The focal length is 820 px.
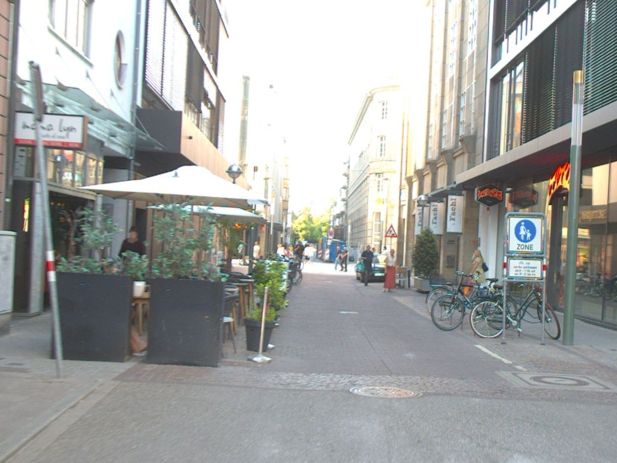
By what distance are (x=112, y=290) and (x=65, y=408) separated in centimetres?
276

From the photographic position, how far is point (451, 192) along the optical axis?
33.8 m

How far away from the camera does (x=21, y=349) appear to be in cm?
1052

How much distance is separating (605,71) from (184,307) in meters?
12.4

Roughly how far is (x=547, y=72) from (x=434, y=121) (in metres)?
23.0

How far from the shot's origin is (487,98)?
30129mm

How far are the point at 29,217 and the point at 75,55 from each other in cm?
351

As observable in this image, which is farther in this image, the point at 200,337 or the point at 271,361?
the point at 271,361

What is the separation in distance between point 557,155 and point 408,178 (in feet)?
106

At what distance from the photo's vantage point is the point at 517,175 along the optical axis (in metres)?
24.9

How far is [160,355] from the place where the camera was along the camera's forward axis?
389 inches

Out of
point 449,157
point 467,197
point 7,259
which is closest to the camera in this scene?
point 7,259

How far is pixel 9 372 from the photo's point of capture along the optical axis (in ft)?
28.9

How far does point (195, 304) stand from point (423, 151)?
4085 cm

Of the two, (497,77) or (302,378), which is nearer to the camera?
(302,378)

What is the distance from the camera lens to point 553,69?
21989mm

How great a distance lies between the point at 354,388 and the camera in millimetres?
8996

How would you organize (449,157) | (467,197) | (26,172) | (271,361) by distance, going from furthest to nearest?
1. (449,157)
2. (467,197)
3. (26,172)
4. (271,361)

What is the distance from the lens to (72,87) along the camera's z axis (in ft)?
52.0

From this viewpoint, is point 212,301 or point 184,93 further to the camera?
point 184,93

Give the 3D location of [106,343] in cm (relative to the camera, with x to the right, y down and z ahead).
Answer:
(-241, 127, 984)

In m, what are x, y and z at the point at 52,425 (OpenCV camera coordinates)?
(-2.08, 1.50, 6.72)

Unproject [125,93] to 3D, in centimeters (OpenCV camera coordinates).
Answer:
(-444, -319, 2024)
